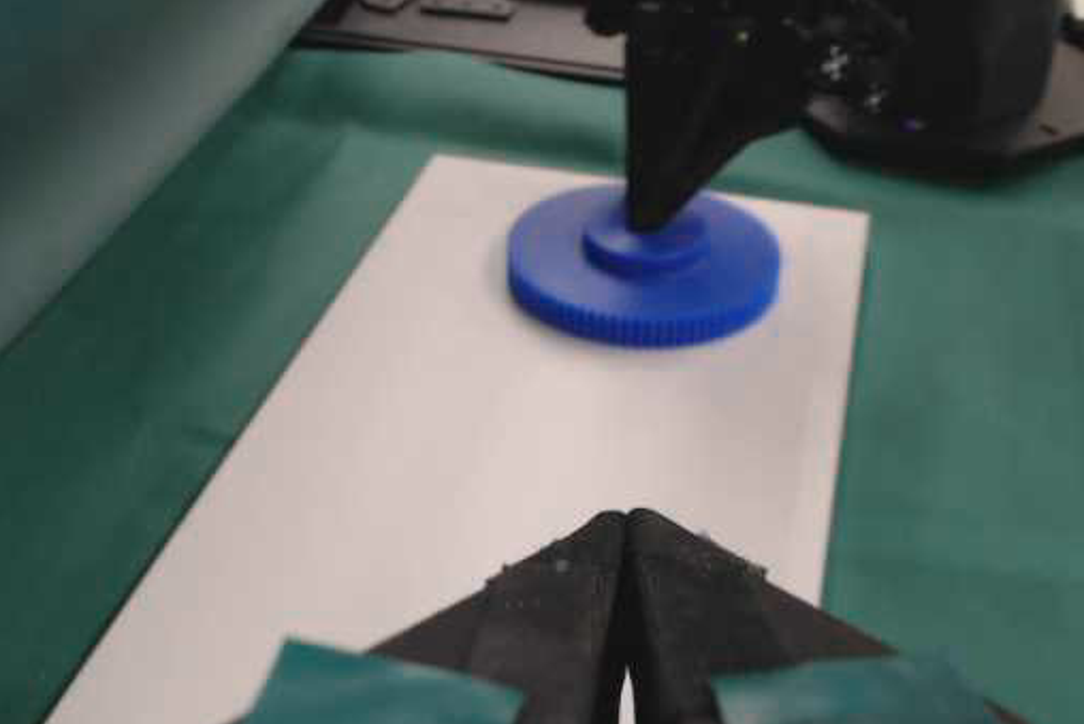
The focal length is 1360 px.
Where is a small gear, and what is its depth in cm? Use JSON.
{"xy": [645, 287], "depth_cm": 54.0}
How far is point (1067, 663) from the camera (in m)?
0.411
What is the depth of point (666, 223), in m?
0.552
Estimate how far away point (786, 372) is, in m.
0.522
